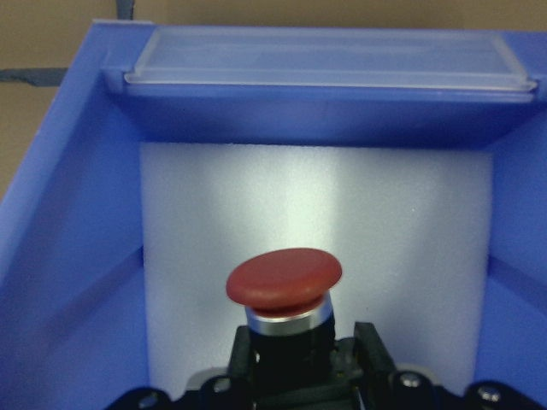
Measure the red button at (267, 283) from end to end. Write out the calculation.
True span ≈ 4.3 cm
Edge pixels: (227, 289), (341, 273)
Apparent span = √((341 - 227)² + (289 - 273)²) = 115 px
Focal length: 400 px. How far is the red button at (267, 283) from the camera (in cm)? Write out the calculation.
Distance from the camera = focal length · true span / apparent span = 400 · 4.3 / 115 = 15.0 cm
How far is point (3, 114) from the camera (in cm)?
22.4
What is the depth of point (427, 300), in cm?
20.5
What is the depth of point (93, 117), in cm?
14.7
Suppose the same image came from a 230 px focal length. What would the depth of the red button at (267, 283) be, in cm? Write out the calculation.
Distance from the camera = focal length · true span / apparent span = 230 · 4.3 / 115 = 8.6 cm
